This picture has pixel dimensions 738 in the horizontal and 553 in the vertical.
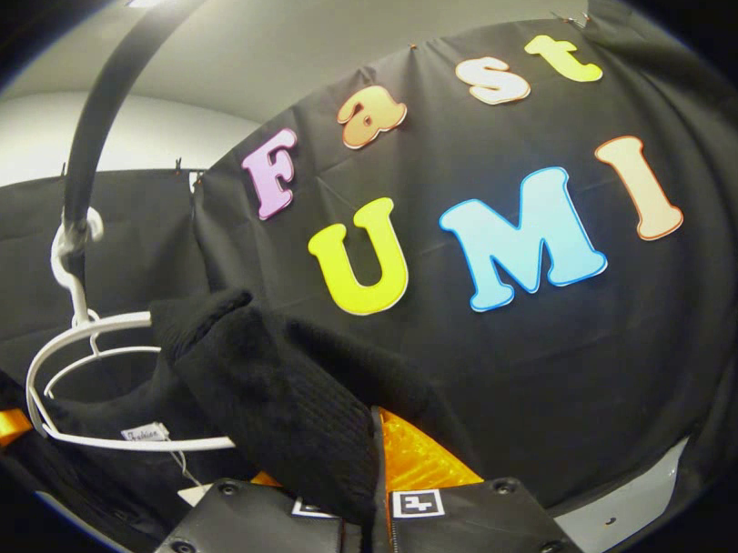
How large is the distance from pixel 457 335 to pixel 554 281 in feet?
0.917

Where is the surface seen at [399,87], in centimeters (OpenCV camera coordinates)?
(9.4, -66.6, 71.9)

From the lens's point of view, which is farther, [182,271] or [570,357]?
[182,271]

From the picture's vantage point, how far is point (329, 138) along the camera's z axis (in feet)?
2.773

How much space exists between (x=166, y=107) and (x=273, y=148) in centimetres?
225.6

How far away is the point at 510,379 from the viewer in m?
0.614

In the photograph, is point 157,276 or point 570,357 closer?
point 570,357

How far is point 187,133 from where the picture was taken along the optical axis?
2.208 m

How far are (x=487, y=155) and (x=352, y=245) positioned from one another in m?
0.456

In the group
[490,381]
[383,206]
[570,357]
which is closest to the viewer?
[570,357]

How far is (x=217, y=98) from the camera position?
6.611ft

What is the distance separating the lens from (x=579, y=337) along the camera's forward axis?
1.755 feet

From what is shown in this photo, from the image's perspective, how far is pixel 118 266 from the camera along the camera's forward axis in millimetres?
754

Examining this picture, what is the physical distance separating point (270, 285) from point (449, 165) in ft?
2.323

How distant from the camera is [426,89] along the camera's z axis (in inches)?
26.73

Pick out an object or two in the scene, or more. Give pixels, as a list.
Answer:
- white hanger (100, 387)

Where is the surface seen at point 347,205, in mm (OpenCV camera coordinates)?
(-63, -236, 819)

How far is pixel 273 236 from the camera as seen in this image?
956mm
